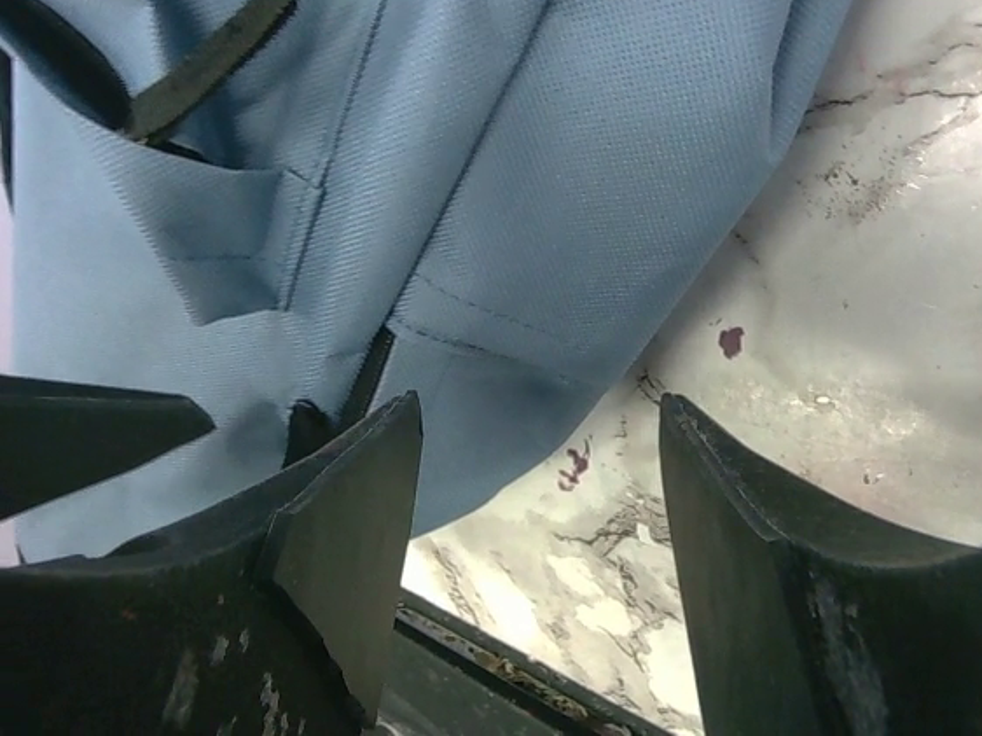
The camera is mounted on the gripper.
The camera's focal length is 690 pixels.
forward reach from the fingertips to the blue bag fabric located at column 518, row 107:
3.6 centimetres.
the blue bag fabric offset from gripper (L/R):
0.3 centimetres to the left.
